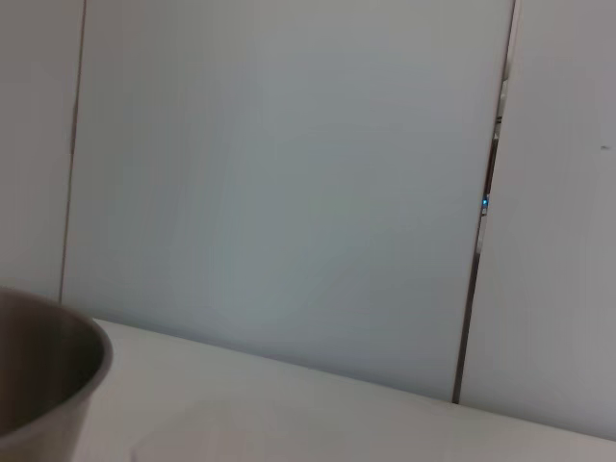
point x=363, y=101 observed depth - 497 mm
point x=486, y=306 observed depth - 475 mm
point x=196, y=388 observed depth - 454 mm
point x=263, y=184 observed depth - 536 mm
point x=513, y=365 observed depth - 471 mm
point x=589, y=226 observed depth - 445 mm
